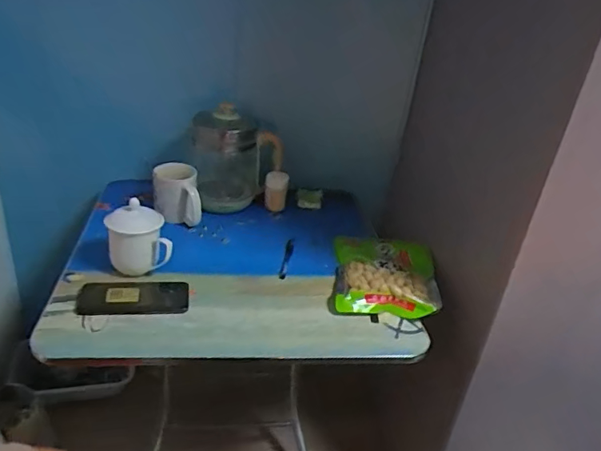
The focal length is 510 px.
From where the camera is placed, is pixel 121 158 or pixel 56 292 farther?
pixel 121 158

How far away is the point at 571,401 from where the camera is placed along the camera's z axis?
2.807 feet

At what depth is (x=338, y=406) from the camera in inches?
45.09

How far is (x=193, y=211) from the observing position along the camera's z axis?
3.223 ft

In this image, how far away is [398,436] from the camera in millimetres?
1099

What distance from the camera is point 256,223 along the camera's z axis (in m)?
1.03

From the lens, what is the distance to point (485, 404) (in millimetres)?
911

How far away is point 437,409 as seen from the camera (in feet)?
3.46

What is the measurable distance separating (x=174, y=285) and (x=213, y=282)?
0.07 m

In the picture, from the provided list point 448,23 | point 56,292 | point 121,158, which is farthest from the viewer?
point 121,158

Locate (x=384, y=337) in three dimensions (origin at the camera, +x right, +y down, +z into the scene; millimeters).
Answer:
(132, 175, 795)

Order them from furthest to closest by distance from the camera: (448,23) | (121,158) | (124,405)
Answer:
(124,405) > (121,158) > (448,23)

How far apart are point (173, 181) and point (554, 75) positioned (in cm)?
77.0

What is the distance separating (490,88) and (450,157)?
20.4 cm

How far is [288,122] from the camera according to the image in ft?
3.36

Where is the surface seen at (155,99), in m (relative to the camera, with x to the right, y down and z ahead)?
(-0.299, -0.259, 1.043)

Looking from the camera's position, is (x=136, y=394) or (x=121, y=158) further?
(x=136, y=394)

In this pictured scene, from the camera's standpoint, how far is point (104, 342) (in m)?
0.70

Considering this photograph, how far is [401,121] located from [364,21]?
0.43 metres

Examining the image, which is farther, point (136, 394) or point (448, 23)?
point (136, 394)

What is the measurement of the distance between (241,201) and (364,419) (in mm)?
552

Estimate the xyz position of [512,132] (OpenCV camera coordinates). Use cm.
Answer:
(46.5, -20.4, 111.1)

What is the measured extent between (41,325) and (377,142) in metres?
0.77
